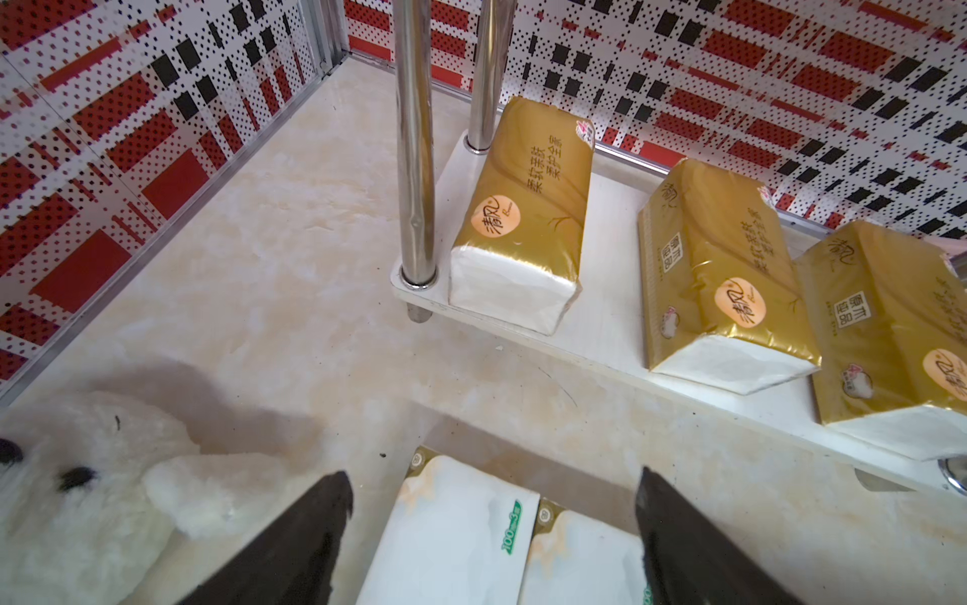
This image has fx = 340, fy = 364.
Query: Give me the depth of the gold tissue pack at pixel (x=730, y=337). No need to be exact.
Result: 21 cm
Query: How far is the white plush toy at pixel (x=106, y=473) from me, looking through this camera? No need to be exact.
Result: 18 cm
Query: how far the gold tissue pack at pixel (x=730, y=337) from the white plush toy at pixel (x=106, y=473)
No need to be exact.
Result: 36 cm
